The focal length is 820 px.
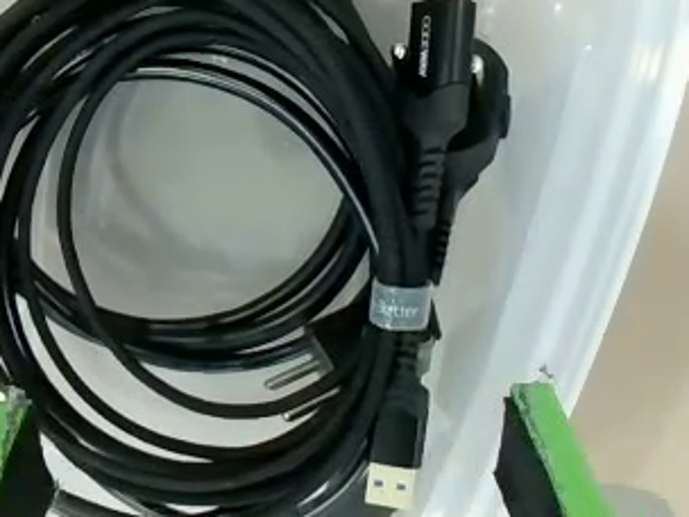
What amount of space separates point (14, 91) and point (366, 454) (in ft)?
0.485

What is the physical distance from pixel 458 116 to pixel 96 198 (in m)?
0.142

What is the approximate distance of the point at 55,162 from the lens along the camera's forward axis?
26.8cm

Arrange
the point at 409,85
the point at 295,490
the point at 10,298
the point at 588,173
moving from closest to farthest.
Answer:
the point at 588,173 < the point at 409,85 < the point at 295,490 < the point at 10,298

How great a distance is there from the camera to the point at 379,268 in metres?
0.202

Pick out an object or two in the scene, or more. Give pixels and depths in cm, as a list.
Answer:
- bin [640, 100]: 15.3 cm

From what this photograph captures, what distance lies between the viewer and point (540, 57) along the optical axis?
258 millimetres

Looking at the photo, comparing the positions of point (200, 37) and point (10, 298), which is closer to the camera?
point (200, 37)

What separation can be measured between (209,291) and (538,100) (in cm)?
13.2

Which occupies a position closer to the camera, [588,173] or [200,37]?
[588,173]

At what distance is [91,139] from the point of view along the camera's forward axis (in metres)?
0.271

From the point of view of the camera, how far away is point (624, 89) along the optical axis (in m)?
0.155

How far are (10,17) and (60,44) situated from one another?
0.057 ft

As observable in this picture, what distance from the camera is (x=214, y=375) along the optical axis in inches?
11.87

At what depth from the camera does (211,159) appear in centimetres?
27.1

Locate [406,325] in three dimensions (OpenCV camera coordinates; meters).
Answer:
(0.015, 0.016, 0.200)

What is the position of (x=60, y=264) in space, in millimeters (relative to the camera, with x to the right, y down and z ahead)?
(-103, 3, 287)

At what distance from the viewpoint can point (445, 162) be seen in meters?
0.202
